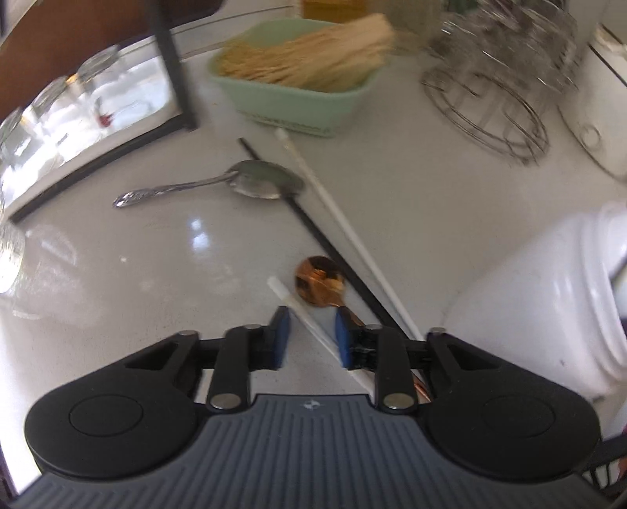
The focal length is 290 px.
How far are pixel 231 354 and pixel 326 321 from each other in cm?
9.9

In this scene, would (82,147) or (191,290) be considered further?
(82,147)

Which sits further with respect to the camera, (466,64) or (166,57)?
(466,64)

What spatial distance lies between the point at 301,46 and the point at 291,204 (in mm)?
129

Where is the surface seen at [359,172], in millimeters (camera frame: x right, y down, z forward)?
(37, -58, 222)

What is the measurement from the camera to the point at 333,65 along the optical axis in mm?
189

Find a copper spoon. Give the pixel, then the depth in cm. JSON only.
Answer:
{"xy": [319, 280], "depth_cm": 16.9}

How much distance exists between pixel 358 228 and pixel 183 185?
5.47 inches

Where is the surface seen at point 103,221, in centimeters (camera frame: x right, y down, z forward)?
(-17.7, -2.2, 20.3)

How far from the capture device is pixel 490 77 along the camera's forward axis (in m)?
0.292

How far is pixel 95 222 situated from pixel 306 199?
0.183m

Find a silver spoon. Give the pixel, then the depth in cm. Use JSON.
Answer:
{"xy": [257, 180], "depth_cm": 20.8}

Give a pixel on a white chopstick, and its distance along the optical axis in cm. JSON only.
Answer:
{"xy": [306, 319], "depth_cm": 17.5}

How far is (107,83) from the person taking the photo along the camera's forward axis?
0.657 ft

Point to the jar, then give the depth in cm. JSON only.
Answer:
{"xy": [549, 305], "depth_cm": 17.5}

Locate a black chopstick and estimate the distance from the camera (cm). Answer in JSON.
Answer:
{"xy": [314, 231], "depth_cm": 19.9}

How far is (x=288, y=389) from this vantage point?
158mm

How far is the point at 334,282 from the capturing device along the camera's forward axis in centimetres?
17.1

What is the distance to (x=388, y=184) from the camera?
218 millimetres

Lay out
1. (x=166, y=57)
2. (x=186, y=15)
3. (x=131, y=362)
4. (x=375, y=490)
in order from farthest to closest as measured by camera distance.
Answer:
(x=186, y=15), (x=166, y=57), (x=131, y=362), (x=375, y=490)

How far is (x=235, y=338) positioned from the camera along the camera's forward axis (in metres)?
0.094

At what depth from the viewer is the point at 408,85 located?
10.91 inches
